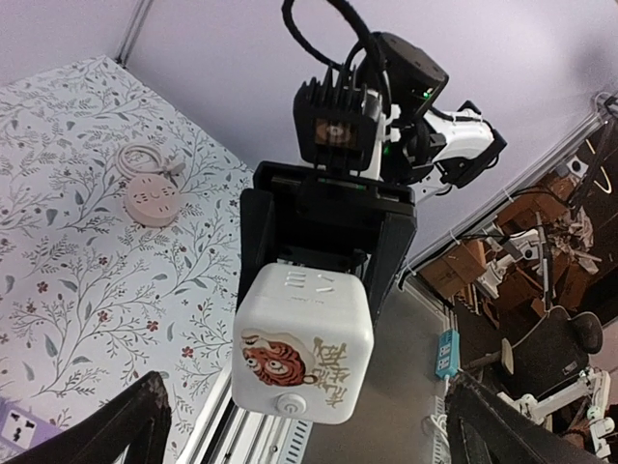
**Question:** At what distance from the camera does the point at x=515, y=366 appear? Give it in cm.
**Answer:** 148cm.

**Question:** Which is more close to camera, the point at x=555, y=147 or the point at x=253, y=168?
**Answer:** The point at x=555, y=147.

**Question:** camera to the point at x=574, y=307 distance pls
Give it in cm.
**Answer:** 327cm.

